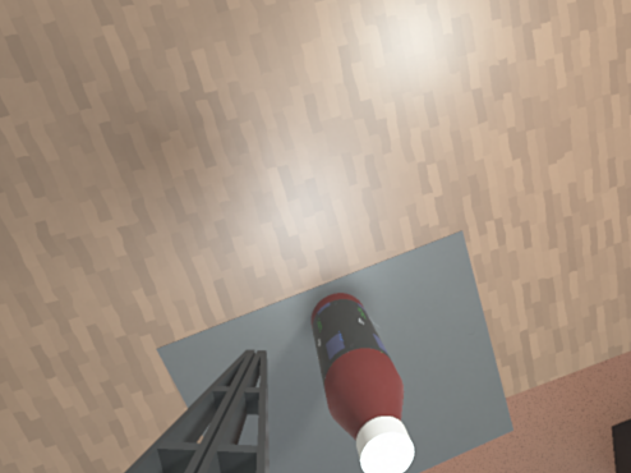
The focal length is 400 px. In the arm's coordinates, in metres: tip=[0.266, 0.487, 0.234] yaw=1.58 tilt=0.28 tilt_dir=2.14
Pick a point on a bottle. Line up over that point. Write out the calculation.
Bottle: at (362, 385)
Spot straight below the gripper: (266, 216)
Offset right in the picture ≈ 0.057 m
Offset up in the picture ≈ -0.083 m
Picture right, in the arm's axes = (cos(yaw), sin(yaw)) = (cos(1.58), sin(1.58)) = (-0.009, 1.000)
Picture up, in the arm's axes = (-sin(yaw), cos(yaw)) = (-1.000, -0.009)
Move = offset right * picture right + offset up * picture up = 0.057 * (-0.009, 1.000) + (-0.083) * (-1.000, -0.009) = (0.082, 0.058) m
Target = tip + move = (0.266, 0.487) + (0.082, 0.058) = (0.348, 0.545) m
Length of the move = sqrt(0.082^2 + 0.058^2) = 0.100 m
Already lined up (within 0.02 m)? 0.100 >= 0.02, so no
